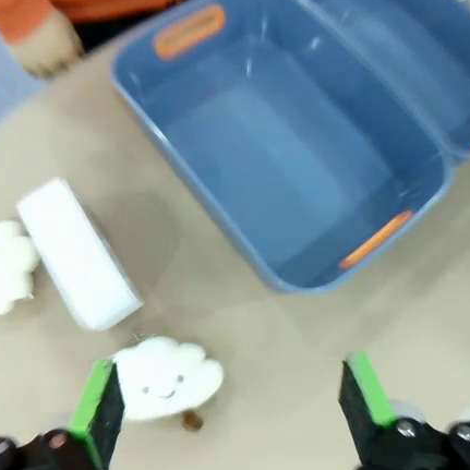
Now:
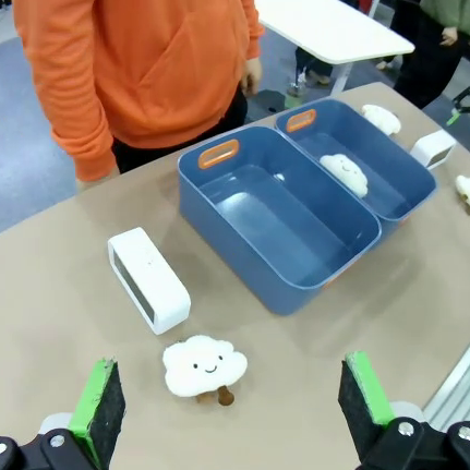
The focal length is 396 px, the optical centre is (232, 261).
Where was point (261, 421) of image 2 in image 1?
[242, 443]
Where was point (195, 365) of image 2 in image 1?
[146, 390]
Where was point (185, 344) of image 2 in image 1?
[136, 352]
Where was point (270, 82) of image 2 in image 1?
out of view
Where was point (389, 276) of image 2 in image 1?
[452, 223]
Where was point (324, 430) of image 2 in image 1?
[325, 454]
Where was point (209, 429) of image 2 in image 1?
[175, 451]
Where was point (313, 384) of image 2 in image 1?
[319, 394]
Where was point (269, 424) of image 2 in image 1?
[253, 447]
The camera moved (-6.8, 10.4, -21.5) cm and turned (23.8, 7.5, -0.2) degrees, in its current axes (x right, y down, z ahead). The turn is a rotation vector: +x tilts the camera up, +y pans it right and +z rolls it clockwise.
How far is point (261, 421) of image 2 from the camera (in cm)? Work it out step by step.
Match in image 1: (242, 443)
Lens distortion: too large to triangulate
Depth ≈ 46.8 cm
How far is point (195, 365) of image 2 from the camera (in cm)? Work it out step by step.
Match in image 1: (146, 390)
Lens distortion: too large to triangulate
Depth ≈ 45.1 cm
